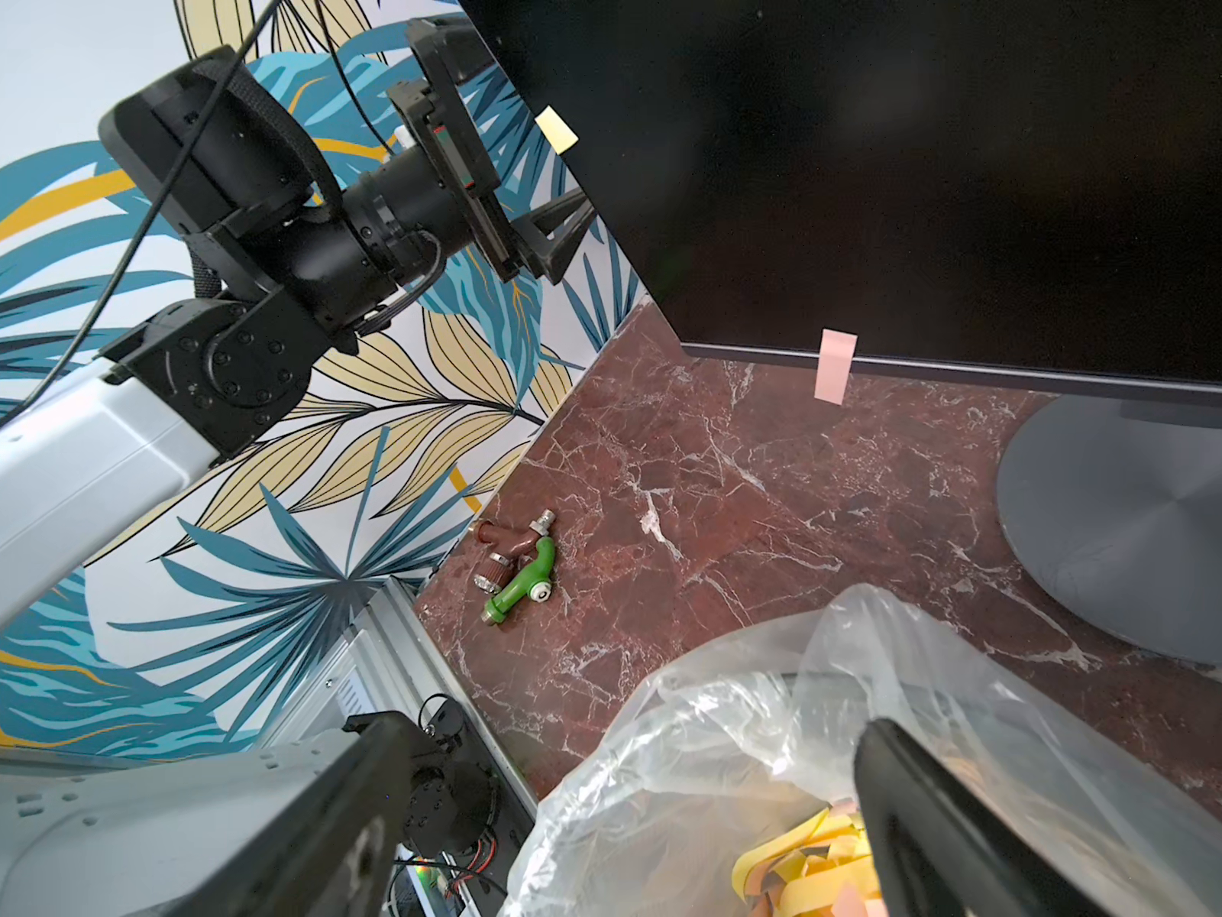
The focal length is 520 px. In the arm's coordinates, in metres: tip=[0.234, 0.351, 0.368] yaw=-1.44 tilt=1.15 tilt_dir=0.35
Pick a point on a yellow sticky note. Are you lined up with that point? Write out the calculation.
Yellow sticky note: at (563, 138)
Going straight down, the gripper lands at: (840, 825)
Error right in the picture ~ -0.041 m
Error up in the picture ~ 0.262 m
Picture right, in the arm's axes = (cos(yaw), sin(yaw)) = (cos(-1.44), sin(-1.44)) = (0.130, -0.991)
Picture up, in the arm's axes = (-sin(yaw), cos(yaw)) = (0.991, 0.130)
Move = error right * picture right + error up * picture up = -0.041 * (0.130, -0.991) + 0.262 * (0.991, 0.130) = (0.254, 0.075) m
New position = tip + move = (0.234, 0.351) + (0.254, 0.075) = (0.488, 0.426) m
Length of the move = sqrt(0.254**2 + 0.075**2) = 0.265 m
Lined up (within 0.02 m)? 0.265 >= 0.02, so no
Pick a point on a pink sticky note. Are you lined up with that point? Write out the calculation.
Pink sticky note: at (838, 345)
Going straight down, the gripper lands at: (840, 825)
Error right in the picture ~ 0.065 m
Error up in the picture ~ 0.222 m
Picture right, in the arm's axes = (cos(yaw), sin(yaw)) = (cos(-1.44), sin(-1.44)) = (0.130, -0.991)
Picture up, in the arm's axes = (-sin(yaw), cos(yaw)) = (0.991, 0.130)
Move = error right * picture right + error up * picture up = 0.065 * (0.130, -0.991) + 0.222 * (0.991, 0.130) = (0.228, -0.036) m
New position = tip + move = (0.234, 0.351) + (0.228, -0.036) = (0.462, 0.315) m
Length of the move = sqrt(0.228**2 + (-0.036)**2) = 0.231 m
Lined up (within 0.02 m)? 0.231 >= 0.02, so no
